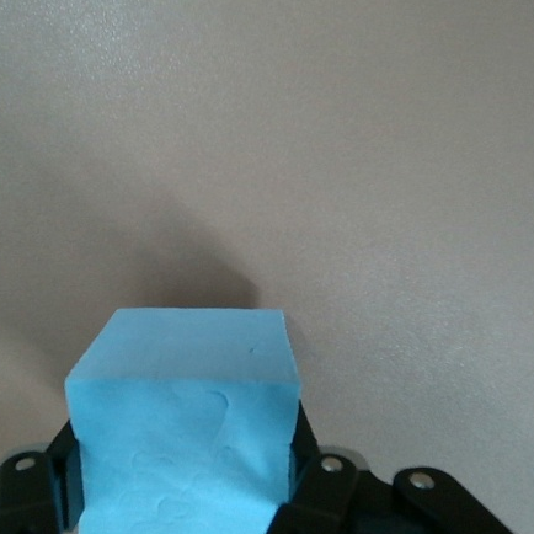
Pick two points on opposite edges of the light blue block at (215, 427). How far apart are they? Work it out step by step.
Real size ≈ 5.7 cm
Edge pixels: (73, 427), (293, 427)
Size in pixels = 293 − 73 = 220 px
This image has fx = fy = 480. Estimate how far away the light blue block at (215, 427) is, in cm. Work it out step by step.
Distance from the camera = focal length × real size ÷ size in pixels = 480 × 5.7 ÷ 220 = 12.4 cm
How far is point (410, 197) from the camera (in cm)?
18.6
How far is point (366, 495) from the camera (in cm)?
10.8
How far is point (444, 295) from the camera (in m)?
0.193
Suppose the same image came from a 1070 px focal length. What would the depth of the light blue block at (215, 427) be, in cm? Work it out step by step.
Distance from the camera = focal length × real size ÷ size in pixels = 1070 × 5.7 ÷ 220 = 27.7 cm
